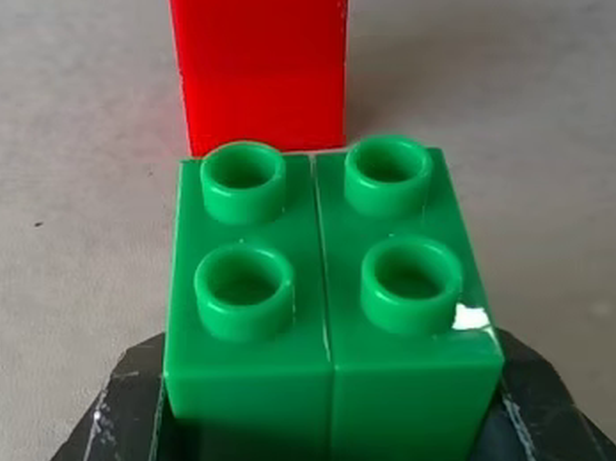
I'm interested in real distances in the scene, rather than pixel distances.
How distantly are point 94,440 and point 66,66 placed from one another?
0.399 feet

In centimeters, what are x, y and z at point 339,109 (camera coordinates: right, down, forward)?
(0.6, -2.3, 14.1)

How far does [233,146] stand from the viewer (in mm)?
90

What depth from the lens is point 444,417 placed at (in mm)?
74

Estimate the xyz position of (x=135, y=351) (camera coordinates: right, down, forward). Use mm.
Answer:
(-22, 16, 88)

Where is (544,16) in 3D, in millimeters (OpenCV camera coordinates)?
(57, -52, 181)

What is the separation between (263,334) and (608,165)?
9.3 cm

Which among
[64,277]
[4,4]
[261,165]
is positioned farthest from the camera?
[4,4]

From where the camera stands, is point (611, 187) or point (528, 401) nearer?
point (528, 401)

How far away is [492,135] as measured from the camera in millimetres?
144

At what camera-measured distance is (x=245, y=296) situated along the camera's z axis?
0.077m

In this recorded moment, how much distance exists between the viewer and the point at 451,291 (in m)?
0.070

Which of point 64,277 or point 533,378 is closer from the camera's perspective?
point 533,378

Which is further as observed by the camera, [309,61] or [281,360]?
[309,61]

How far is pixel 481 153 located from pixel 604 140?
0.082ft

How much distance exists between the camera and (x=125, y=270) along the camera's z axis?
115 mm

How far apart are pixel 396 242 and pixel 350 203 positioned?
1.2cm

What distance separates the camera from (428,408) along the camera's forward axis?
0.073m

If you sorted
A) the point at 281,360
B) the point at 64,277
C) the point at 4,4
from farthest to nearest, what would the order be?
the point at 4,4, the point at 64,277, the point at 281,360

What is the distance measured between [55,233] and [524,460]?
9.0 centimetres

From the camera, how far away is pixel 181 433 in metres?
0.075

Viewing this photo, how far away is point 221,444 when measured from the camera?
7.6cm

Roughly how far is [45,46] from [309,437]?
138 millimetres
